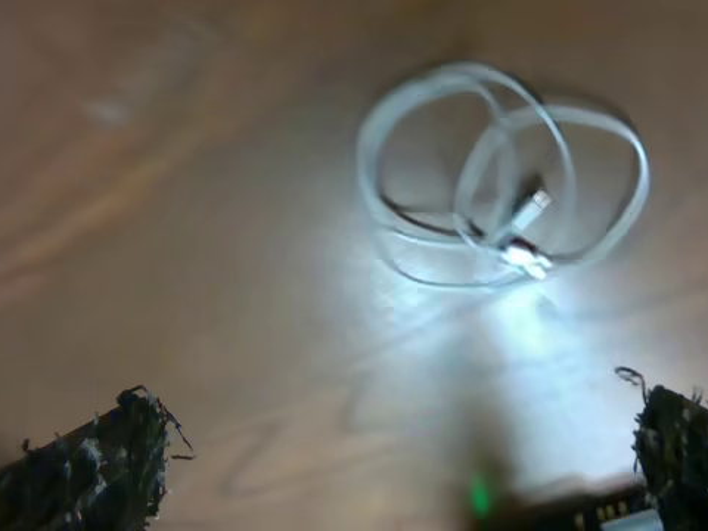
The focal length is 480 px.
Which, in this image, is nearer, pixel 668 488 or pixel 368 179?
pixel 668 488

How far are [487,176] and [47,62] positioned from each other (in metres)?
0.23

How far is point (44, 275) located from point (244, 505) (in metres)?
0.25

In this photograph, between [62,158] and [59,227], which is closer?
[62,158]

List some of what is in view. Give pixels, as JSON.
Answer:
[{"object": "white cable", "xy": [525, 258]}]

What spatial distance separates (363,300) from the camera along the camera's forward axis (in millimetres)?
298

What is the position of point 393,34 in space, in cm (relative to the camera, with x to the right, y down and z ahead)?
(1.8, -10.6, 21.8)

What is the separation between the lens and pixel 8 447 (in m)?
0.42

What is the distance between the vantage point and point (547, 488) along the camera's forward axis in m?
0.37

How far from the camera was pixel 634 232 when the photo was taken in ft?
0.82

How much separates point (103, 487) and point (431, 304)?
0.750ft

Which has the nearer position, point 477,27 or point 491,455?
point 477,27

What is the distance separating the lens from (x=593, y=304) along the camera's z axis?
27.8cm

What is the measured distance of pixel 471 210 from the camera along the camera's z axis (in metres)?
0.26

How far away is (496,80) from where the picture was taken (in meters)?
0.22

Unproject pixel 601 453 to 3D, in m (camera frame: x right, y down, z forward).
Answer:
(0.185, 0.140, 0.343)

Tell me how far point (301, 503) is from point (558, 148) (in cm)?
35.6

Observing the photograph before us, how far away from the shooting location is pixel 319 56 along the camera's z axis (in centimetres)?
22.8
